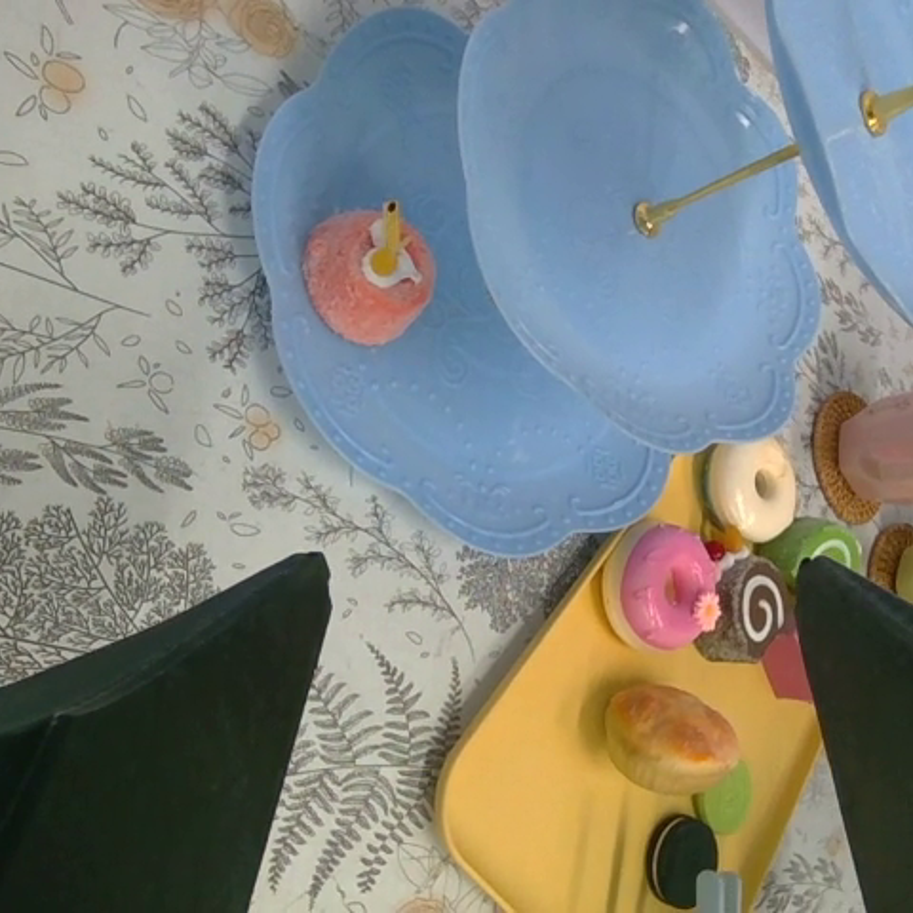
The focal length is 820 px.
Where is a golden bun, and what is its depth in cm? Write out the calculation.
Pixel: (668, 737)
Edge pixels: (607, 739), (737, 739)
Apparent span = 737 - 607 = 130 px
Physical span ≈ 6.2 cm
Depth = focal length · physical span / apparent span = 820 · 6.2 / 130 = 39.1 cm
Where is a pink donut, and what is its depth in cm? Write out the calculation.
Pixel: (662, 607)
Edge pixels: (660, 524), (660, 649)
Apparent span = 649 - 524 = 125 px
Physical span ≈ 6.4 cm
Depth = focal length · physical span / apparent span = 820 · 6.4 / 125 = 42.0 cm
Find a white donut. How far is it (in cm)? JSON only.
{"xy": [752, 493], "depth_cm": 48.1}
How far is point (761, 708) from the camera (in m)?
0.507
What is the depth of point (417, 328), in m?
0.372
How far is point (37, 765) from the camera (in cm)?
6.9
